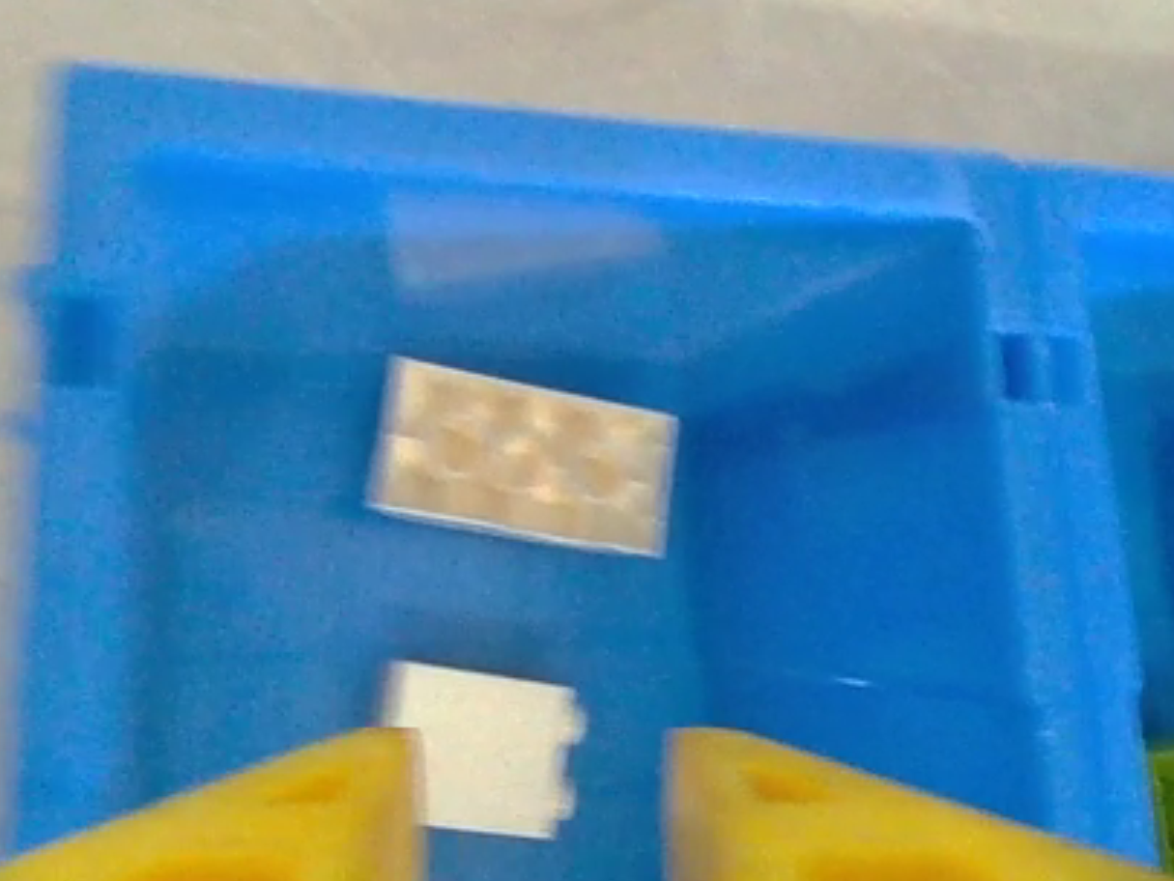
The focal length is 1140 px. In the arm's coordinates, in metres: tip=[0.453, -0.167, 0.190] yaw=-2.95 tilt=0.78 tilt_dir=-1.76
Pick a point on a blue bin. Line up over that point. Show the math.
Blue bin: at (1076, 465)
Where the gripper would land: (272, 707)
Offset right in the picture ~ 0.109 m
Offset up in the picture ~ 0.040 m
Picture right, in the arm's axes = (cos(yaw), sin(yaw)) = (cos(-2.95), sin(-2.95)) = (-0.982, -0.190)
Picture up, in the arm's axes = (-sin(yaw), cos(yaw)) = (0.190, -0.982)
Move = offset right * picture right + offset up * picture up = 0.109 * (-0.982, -0.190) + 0.040 * (0.190, -0.982) = (-0.099, -0.060) m
New position = tip + move = (0.453, -0.167) + (-0.099, -0.060) = (0.354, -0.227) m
Length of the move = sqrt((-0.099)**2 + (-0.060)**2) = 0.116 m
Lined up already (within 0.02 m)? 0.116 >= 0.02, so no
